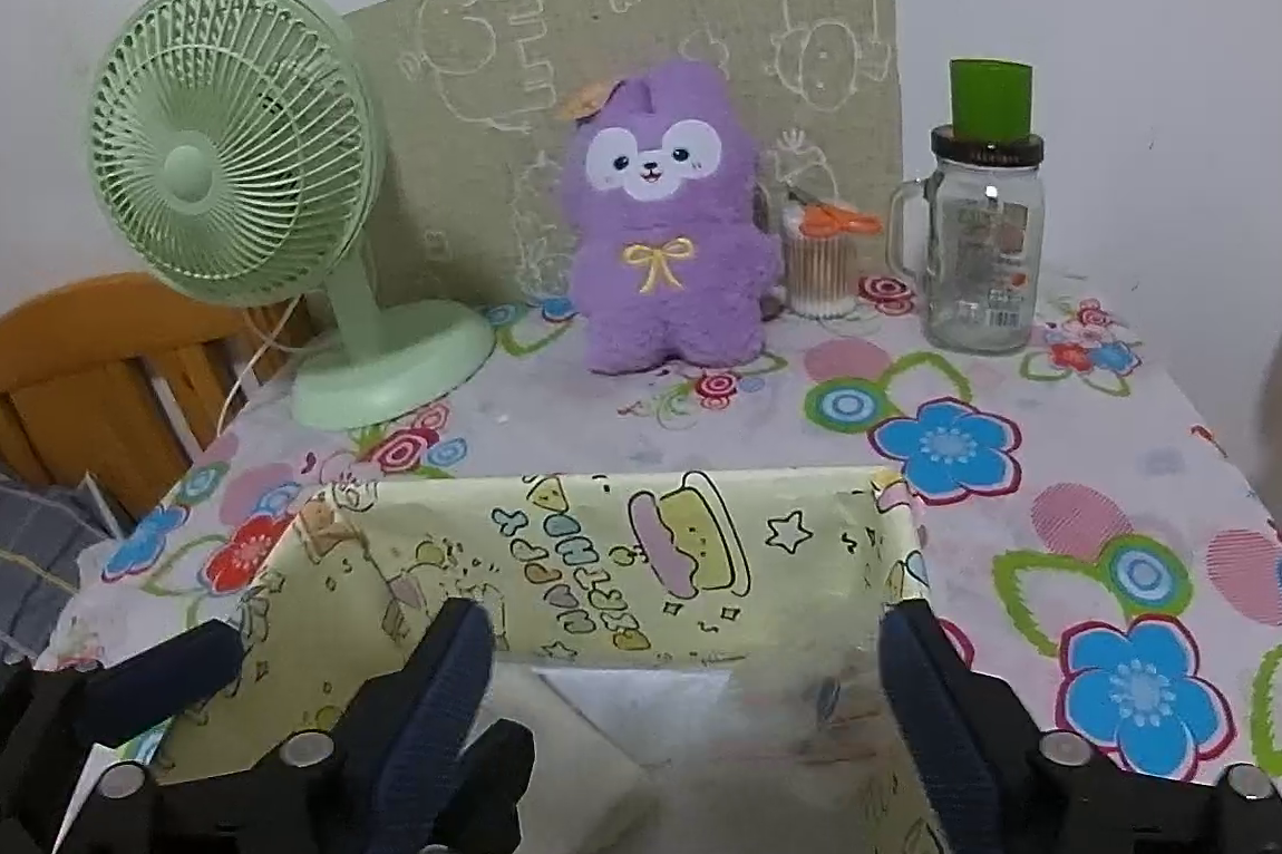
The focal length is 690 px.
(1) The purple plush toy less wide than 200 millimeters?
Solution: Yes.
(2) Please report the distance between the lens and the green desk fan. Answer in a sentence.
Solution: From the lens, the green desk fan is about 283 millimeters away.
(3) Could you work out the distance between the green lid at pixel (989, 95) and the purple plush toy at pixel (673, 265)? Answer in a sentence.
Solution: A string stretched from the green lid at pixel (989, 95) to the purple plush toy at pixel (673, 265) would measure 220 millimeters.
(4) What depth does the camera see the purple plush toy at? Answer in a sentence.
Solution: The purple plush toy appears at a camera distance of 416 millimeters.
